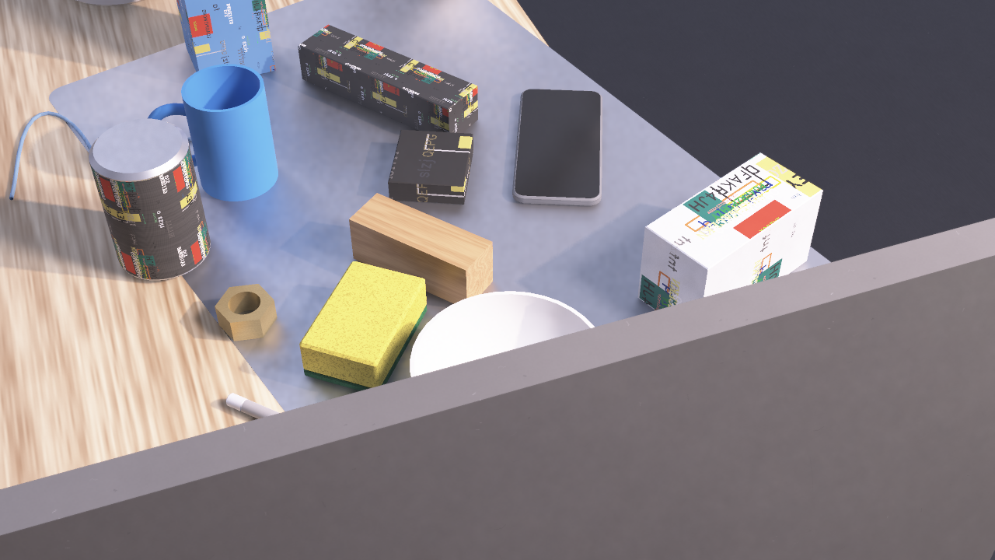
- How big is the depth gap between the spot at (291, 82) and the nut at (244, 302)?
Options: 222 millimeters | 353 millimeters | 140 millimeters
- 222 millimeters
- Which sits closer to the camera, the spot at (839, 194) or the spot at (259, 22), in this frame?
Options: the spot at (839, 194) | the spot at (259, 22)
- the spot at (259, 22)
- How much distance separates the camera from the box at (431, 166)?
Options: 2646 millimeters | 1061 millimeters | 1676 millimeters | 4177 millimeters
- 1061 millimeters
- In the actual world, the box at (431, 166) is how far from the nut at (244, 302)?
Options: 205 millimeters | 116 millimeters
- 205 millimeters
